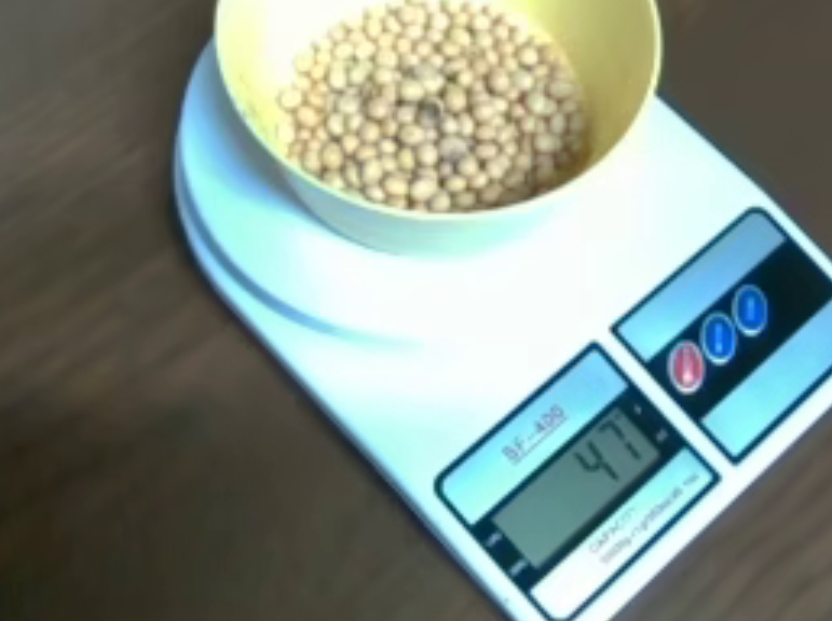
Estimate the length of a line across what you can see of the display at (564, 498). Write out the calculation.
Actual size ≈ 4.9 cm
Edge pixels: (516, 543), (638, 432)
Size in the image = √((638 − 516)² + (543 − 432)²) = 165 px
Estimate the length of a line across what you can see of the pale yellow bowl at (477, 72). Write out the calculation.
Actual size ≈ 11.6 cm
Edge pixels: (218, 23), (644, 104)
Size in the image = √((644 − 218)² + (104 − 23)²) = 434 px
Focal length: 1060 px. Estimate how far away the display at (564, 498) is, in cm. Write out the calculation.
Depth = focal length × actual size / size in the image = 1060 × 4.9 / 165 = 31.5 cm
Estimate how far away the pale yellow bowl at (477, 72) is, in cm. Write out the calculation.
Depth = focal length × actual size / size in the image = 1060 × 11.6 / 434 = 28.3 cm
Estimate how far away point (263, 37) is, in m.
0.298
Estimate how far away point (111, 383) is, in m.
0.328
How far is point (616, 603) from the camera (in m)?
0.295
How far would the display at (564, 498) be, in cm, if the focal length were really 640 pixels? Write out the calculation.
Depth = focal length × actual size / size in the image = 640 × 4.9 / 165 = 19.0 cm
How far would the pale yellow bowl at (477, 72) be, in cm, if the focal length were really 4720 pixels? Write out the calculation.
Depth = focal length × actual size / size in the image = 4720 × 11.6 / 434 = 126.2 cm
